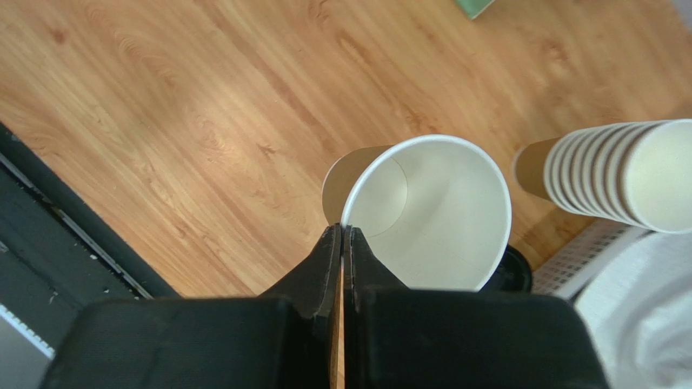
the point at column 183, row 127 camera range: 41.2 cm
the point at column 546, row 235 camera distance: 46.0 cm
the point at column 119, row 48 z distance from camera: 39.7 cm
